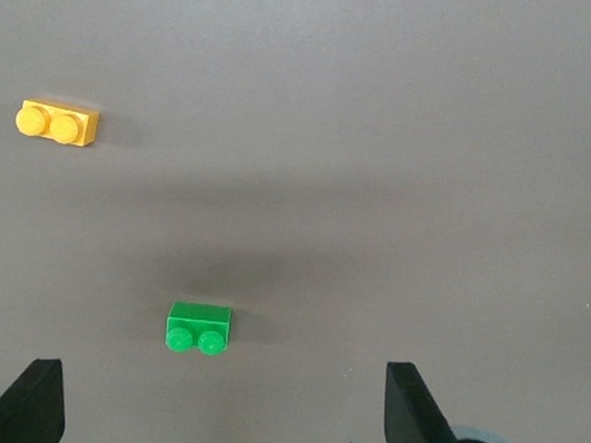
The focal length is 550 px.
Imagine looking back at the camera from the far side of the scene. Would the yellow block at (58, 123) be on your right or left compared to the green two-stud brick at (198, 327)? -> right
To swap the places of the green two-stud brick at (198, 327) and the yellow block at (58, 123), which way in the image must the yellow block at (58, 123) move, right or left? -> right
